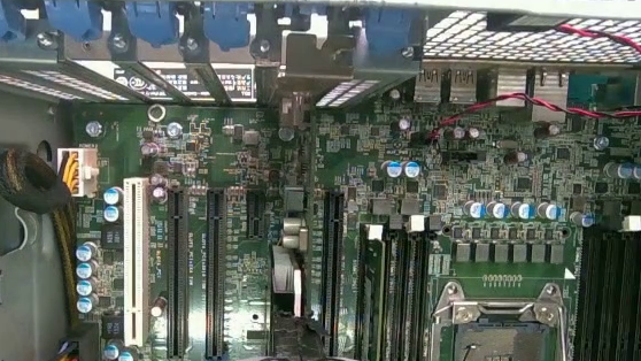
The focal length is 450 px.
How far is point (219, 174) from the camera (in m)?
0.24
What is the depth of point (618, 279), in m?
0.25
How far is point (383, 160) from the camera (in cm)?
24.0
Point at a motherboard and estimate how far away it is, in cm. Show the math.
Position in the image: (426, 239)
Opposite edges: (77, 234), (587, 262)
Apparent size = √((587 - 77)² + (262 - 234)²) = 511 px
True size ≈ 27.7 cm
Depth = focal length · true size / apparent size = 450 · 27.7 / 511 = 24.4 cm
